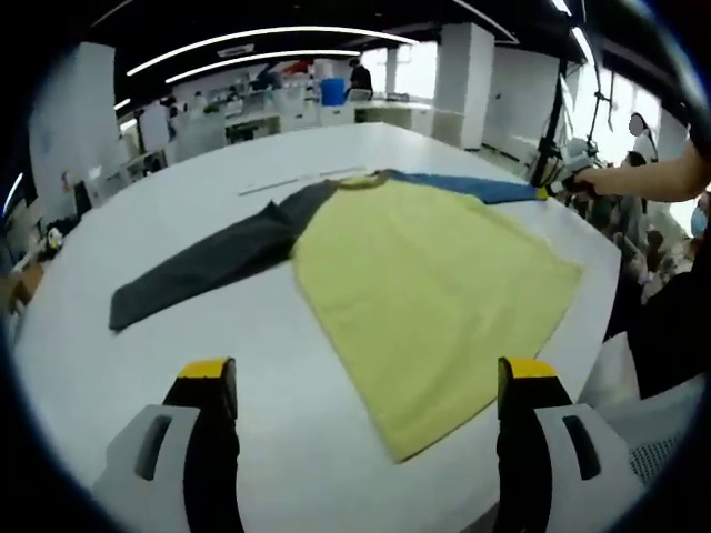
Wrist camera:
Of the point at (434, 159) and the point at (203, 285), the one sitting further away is the point at (434, 159).
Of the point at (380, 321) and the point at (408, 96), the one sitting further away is the point at (408, 96).
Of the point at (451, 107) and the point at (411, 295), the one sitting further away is the point at (451, 107).
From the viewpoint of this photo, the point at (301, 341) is 19.4 centimeters away.
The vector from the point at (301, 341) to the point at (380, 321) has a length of 7.4 centimeters.
